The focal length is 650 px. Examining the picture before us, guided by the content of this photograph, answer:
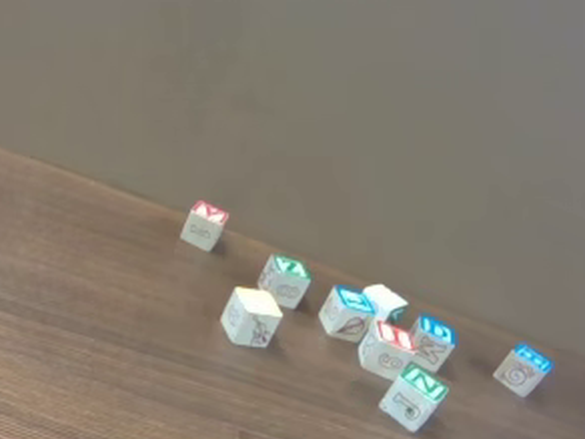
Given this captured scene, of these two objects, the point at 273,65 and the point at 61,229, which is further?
the point at 273,65

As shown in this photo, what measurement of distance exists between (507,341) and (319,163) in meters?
0.259

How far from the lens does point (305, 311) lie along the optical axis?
21.67 inches

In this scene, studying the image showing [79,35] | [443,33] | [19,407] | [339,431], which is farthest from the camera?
[443,33]

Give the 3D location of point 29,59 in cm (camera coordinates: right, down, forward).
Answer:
(-23.3, -14.4, 55.5)

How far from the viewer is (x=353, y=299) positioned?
544 mm

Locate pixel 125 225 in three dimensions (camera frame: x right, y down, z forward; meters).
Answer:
(-0.143, 0.005, 0.544)

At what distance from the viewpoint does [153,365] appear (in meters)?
0.395

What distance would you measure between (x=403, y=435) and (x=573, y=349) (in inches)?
13.83

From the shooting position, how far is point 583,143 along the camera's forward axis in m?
0.642

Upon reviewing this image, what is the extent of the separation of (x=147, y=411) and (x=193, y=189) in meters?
0.299

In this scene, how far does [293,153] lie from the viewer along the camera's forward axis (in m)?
0.617

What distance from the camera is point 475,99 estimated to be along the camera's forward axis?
61.5 centimetres

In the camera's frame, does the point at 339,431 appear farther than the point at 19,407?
Yes

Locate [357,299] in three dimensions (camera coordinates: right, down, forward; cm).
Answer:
(5.0, 6.5, 54.4)

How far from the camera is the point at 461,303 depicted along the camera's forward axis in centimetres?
70.0

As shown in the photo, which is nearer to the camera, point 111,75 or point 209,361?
point 209,361

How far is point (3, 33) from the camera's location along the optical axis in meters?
0.543

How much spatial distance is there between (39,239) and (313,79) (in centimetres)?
27.7

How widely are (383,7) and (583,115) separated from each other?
0.204 m

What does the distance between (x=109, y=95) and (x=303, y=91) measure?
173mm

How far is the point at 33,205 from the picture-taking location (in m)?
0.507

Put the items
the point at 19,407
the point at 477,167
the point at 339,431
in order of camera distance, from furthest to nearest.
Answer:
1. the point at 477,167
2. the point at 339,431
3. the point at 19,407
